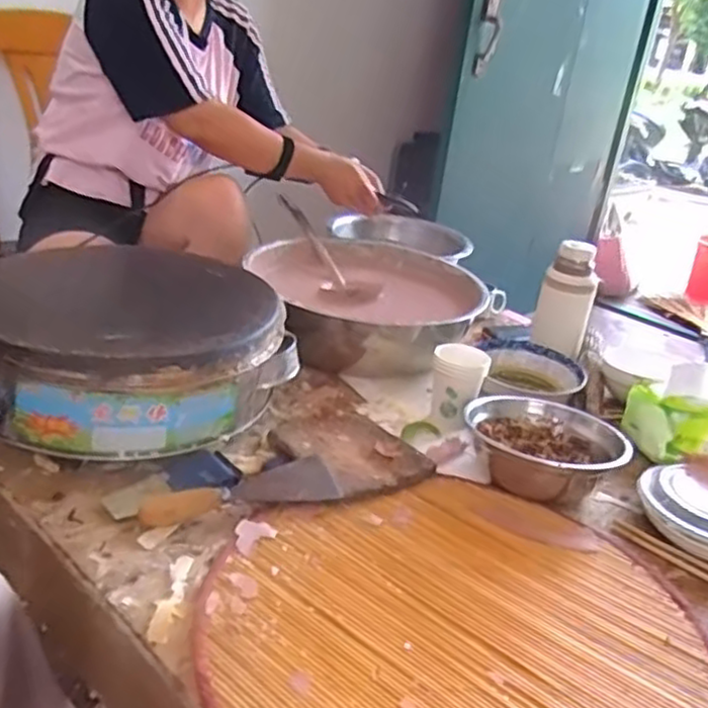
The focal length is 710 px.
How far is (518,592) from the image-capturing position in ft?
2.136

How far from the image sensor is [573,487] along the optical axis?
0.784 metres

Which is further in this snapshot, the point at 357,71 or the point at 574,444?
the point at 357,71

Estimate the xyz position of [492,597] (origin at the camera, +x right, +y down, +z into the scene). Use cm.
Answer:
(12.4, 21.9, 64.0)

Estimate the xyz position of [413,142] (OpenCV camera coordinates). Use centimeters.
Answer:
(19.3, -69.2, 231.9)

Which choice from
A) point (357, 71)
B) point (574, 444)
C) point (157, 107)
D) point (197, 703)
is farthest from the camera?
point (357, 71)

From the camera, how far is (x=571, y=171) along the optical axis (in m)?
2.389

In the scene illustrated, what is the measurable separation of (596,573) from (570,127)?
1.905 metres

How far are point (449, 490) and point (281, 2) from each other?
163.0cm

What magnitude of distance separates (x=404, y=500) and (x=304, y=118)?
1673 mm

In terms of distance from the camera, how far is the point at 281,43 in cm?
201.2

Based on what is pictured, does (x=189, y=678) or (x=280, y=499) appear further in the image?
(x=280, y=499)

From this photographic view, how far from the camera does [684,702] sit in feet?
1.829

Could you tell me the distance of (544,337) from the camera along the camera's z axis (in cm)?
112.3

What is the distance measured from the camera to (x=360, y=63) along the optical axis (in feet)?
7.003

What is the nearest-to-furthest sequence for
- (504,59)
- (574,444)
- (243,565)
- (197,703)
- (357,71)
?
1. (197,703)
2. (243,565)
3. (574,444)
4. (504,59)
5. (357,71)

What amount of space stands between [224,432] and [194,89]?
2.152 feet

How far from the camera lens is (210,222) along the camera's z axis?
1.185m

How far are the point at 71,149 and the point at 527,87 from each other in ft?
4.469

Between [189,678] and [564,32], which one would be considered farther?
[564,32]

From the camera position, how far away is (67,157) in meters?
1.237

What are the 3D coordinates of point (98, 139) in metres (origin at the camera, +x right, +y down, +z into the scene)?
(-0.438, -0.369, 1.220)

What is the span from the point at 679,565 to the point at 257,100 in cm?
114.0
